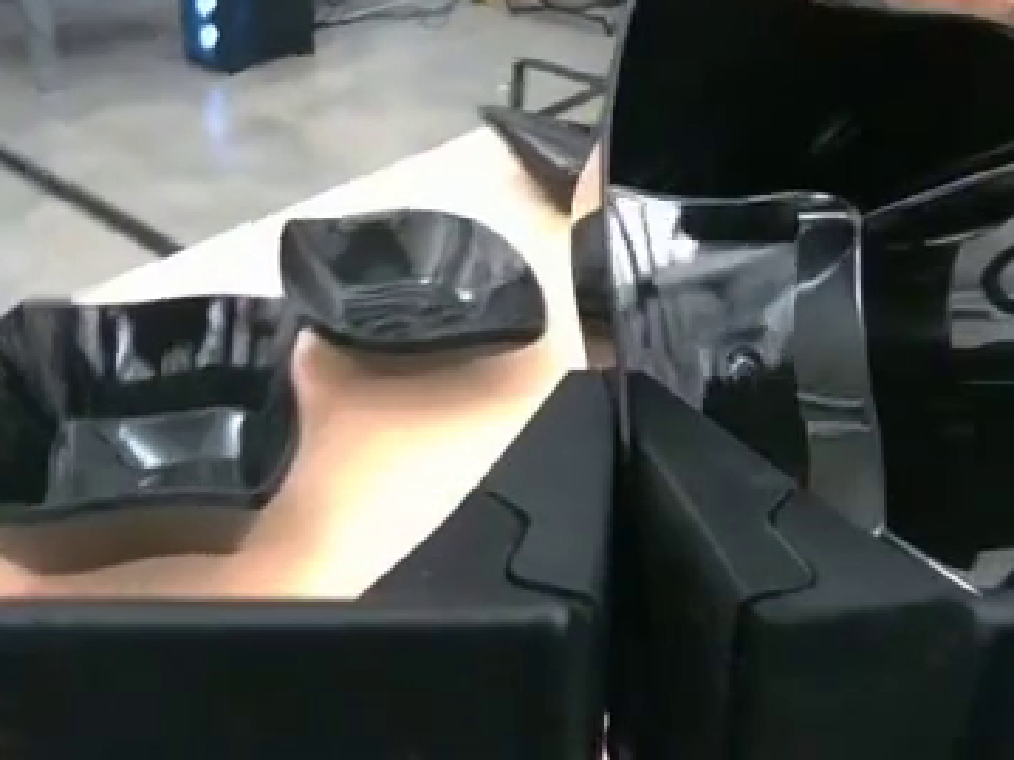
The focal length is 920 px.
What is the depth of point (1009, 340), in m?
0.13
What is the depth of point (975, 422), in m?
0.13
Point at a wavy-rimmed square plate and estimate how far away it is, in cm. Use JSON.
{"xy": [117, 413], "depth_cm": 26.0}
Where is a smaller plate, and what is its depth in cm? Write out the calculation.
Position in the image: (416, 281)
Endpoints: (283, 281), (538, 281)
Apparent size = 538 - 283 = 255 px
Physical size ≈ 8.6 cm
Distance from the camera = focal length * physical size / apparent size = 920 * 8.6 / 255 = 31.0 cm
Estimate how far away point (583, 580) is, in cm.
6.0
